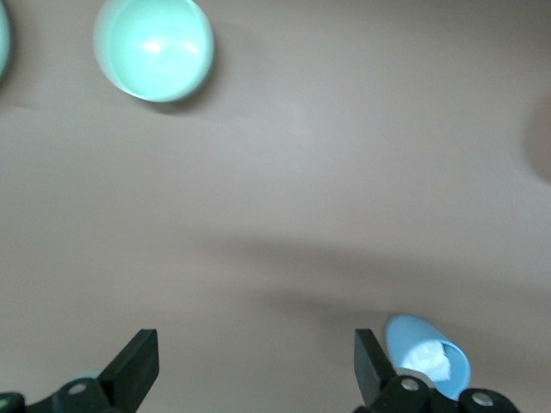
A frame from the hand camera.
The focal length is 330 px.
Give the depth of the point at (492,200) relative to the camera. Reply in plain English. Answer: Its depth is about 457 mm.
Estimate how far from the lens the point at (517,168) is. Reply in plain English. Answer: Close to 451 mm.
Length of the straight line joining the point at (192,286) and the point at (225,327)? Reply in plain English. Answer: Around 77 mm.
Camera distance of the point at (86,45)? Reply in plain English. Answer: It's about 457 mm away.
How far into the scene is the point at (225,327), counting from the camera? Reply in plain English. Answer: Estimated at 489 mm.
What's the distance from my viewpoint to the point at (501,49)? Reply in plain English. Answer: Maybe 437 mm.
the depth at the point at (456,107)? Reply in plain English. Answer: I'd estimate 447 mm.
